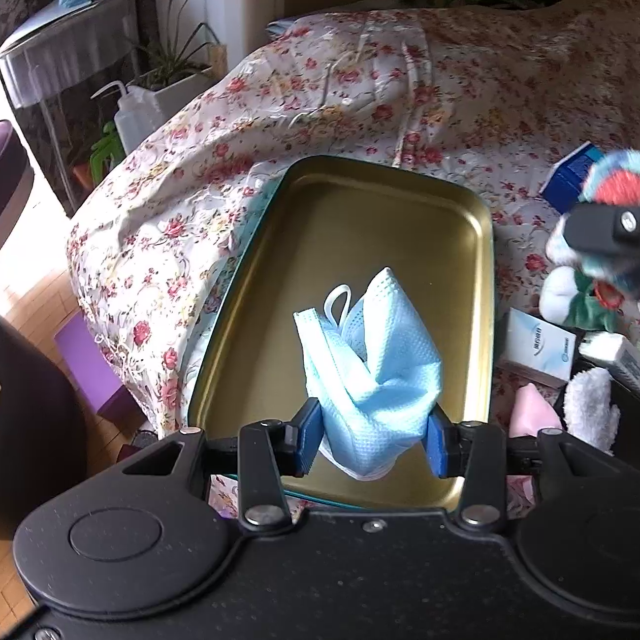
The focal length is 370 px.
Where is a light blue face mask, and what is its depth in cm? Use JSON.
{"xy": [372, 365], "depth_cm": 13.0}
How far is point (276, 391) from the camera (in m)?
0.262
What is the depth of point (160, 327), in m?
0.272
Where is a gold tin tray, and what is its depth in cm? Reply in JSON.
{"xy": [339, 221], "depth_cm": 34.0}
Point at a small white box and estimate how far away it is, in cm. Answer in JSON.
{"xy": [539, 349], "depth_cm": 29.9}
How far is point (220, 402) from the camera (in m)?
0.245
